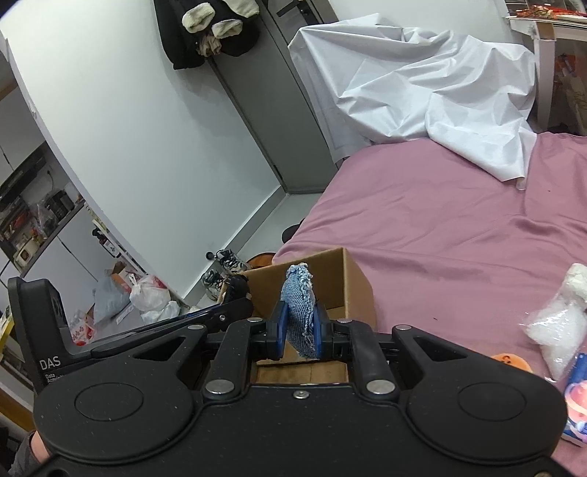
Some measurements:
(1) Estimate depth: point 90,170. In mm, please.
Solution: 869
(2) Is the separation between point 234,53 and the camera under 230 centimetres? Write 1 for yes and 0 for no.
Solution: 1
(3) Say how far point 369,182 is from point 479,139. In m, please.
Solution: 0.237
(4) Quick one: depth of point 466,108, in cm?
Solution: 49.1
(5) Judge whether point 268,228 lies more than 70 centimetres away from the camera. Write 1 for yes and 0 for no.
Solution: 1
